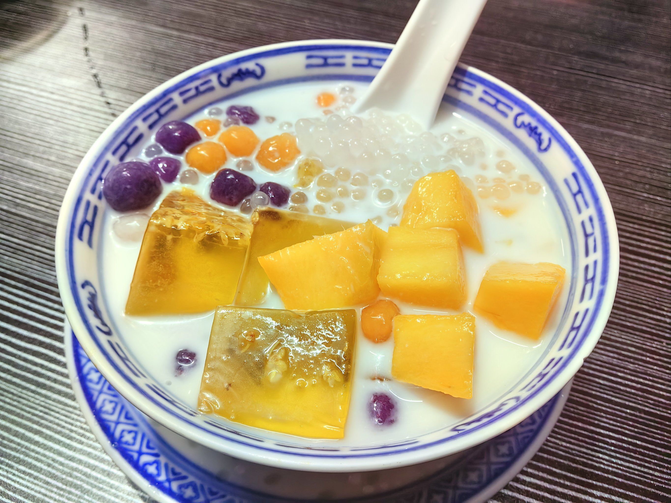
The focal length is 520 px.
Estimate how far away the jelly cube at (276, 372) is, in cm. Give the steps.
Opposite edges: (202, 374), (353, 373)
Actual size ≈ 3.5 cm
Size in the image = √((353 − 202)² + (374 − 373)²) = 151 px
Distance from the camera = focal length × actual size / size in the image = 520 × 3.5 / 151 = 12.1 cm
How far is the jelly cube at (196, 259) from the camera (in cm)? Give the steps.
Opposite edges: (189, 189), (156, 315)
Actual size ≈ 3.6 cm
Size in the image = √((189 − 156)² + (315 − 189)²) = 130 px
Distance from the camera = focal length × actual size / size in the image = 520 × 3.6 / 130 = 14.4 cm
